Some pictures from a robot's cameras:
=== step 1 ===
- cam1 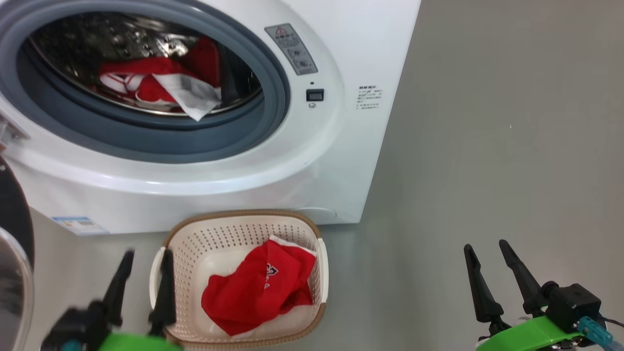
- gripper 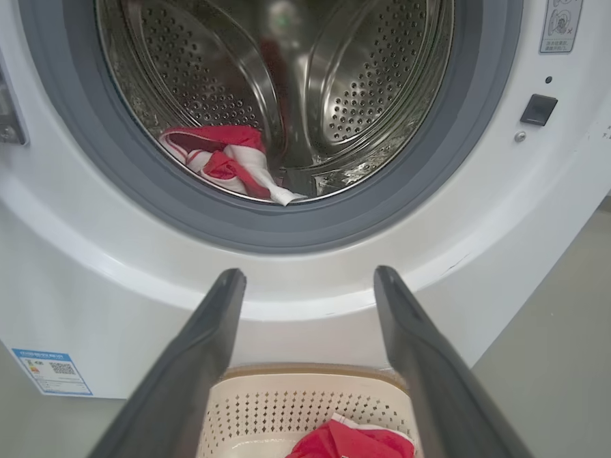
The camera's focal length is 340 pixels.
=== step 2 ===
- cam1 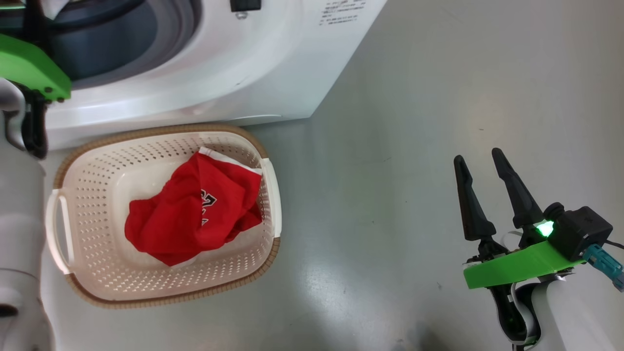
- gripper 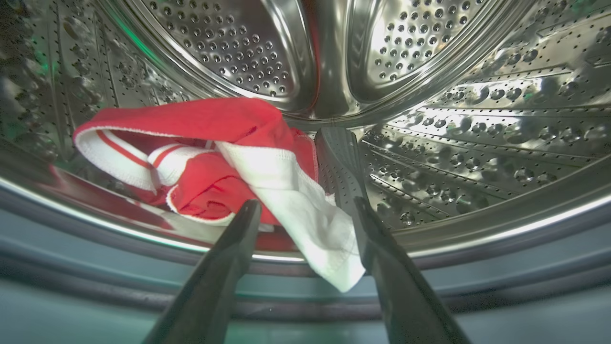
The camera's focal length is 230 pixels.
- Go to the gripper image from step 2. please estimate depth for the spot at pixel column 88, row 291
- I'd say 11.2 cm.
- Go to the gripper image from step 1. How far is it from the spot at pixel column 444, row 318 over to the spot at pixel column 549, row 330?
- Best guess: 48.9 cm.
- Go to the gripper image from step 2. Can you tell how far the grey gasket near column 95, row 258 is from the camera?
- 11.6 cm.
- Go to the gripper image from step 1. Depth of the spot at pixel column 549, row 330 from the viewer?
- 70.3 cm, roughly.
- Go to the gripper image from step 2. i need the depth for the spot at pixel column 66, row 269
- It's about 11.0 cm away.
